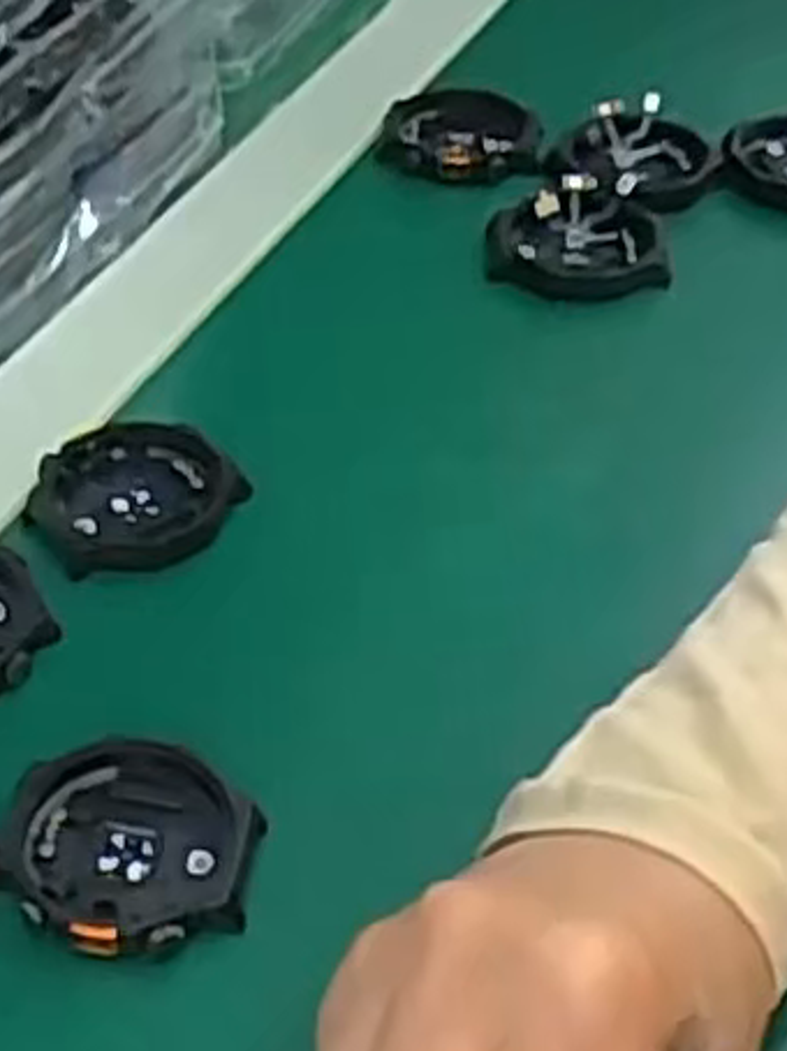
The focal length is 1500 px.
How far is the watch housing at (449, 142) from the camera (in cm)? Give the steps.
Edge pixels: (377, 139), (542, 138)
Physical span ~ 5.6 cm
Apparent span = sqrt((542 - 377)**2 + (139 - 138)**2) = 165 px
Depth = focal length * physical span / apparent span = 1500 * 5.6 / 165 = 50.9 cm
